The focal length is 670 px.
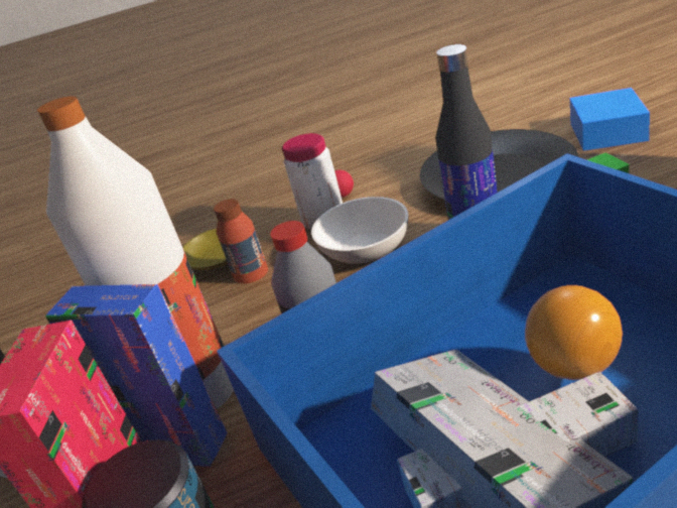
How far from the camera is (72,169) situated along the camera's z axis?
0.53 meters

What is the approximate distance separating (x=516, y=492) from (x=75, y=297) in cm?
36.5

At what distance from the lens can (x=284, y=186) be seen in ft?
3.39

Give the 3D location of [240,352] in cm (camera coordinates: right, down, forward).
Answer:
(-7.8, 7.9, 54.1)

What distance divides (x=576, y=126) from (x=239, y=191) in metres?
0.51

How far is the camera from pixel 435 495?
0.47 meters

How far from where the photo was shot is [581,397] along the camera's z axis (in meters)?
0.52

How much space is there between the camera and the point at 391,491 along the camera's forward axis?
531 mm

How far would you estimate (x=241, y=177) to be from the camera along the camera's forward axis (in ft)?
3.59

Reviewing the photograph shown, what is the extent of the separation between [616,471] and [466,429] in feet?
0.35

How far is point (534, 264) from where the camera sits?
0.70 m

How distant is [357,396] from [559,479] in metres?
0.22

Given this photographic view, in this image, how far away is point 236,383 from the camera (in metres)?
0.53

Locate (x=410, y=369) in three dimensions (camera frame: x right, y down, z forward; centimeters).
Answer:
(6.1, 9.7, 56.1)

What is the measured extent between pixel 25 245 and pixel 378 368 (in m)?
0.69

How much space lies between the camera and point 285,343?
0.56m

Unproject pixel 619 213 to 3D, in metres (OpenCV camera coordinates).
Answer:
(0.272, -0.040, 0.639)

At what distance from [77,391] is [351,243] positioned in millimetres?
424
